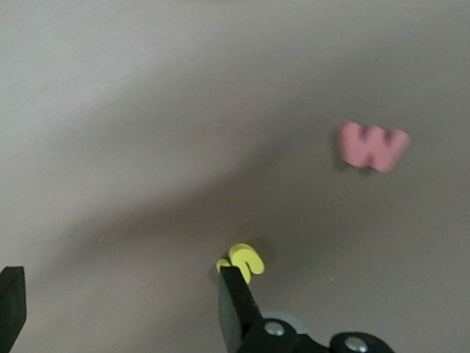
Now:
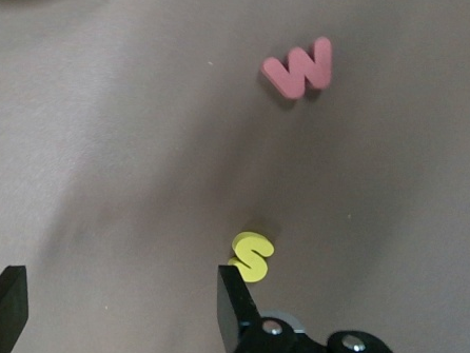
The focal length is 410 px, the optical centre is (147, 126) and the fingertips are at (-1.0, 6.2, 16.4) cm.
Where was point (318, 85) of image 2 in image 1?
[378, 167]
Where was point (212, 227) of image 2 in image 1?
[220, 229]
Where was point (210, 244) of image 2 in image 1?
[212, 246]
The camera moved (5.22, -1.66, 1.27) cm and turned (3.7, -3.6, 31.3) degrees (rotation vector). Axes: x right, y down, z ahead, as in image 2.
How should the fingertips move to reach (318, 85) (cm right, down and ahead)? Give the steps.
Same point in image 1: (378, 167)
Lens distortion: small
With the camera's turn undone = (378, 167) rotated by (-3.7, 3.6, -31.3) degrees = (406, 56)
Disparity in x = 406 - 318 = 88 px
Pixels from centre = 406 - 147 = 259 px
Depth = (focal length * move right - pixels from centre * move ahead) / disparity = (410 * 5.22 - 259 * 1.27) / 88 = (2140.2 - 328.93) / 88 = 1811.27 / 88 = 20.6 cm
Right of the camera = (x - centre x) * depth / focal length = (318 - 147) * 20.6 / 410 = 8.6 cm
Down from the camera = (y - centre y) * depth / focal length = (85 - 126) * 20.6 / 410 = -2.1 cm
From the fingertips = (right, down, depth) - fingertips = (8.6, -2.1, 20.6) - (-1.0, 6.2, 16.4) = (9.6, -8.3, 4.2) cm
Between the fingers? no
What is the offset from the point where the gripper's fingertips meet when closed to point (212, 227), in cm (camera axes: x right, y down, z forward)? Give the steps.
Same point in image 1: (220, 229)
Lens distortion: small
With the camera's turn undone = (220, 229) rotated by (-3.7, 3.6, -31.3) degrees = (299, 196)
Disparity in x = 299 - 212 = 87 px
Pixels from centre = 299 - 147 = 152 px
Depth = (focal length * move right - pixels from centre * move ahead) / disparity = (410 * 5.22 - 152 * 1.27) / 87 = (2140.2 - 193.04) / 87 = 1947.16 / 87 = 22.4 cm
Right of the camera = (x - centre x) * depth / focal length = (212 - 147) * 22.4 / 410 = 3.6 cm
Down from the camera = (y - centre y) * depth / focal length = (227 - 126) * 22.4 / 410 = 5.5 cm
From the fingertips = (right, down, depth) - fingertips = (3.6, 5.5, 22.4) - (-1.0, 6.2, 16.4) = (4.6, -0.7, 6.0) cm
Between the fingers? no
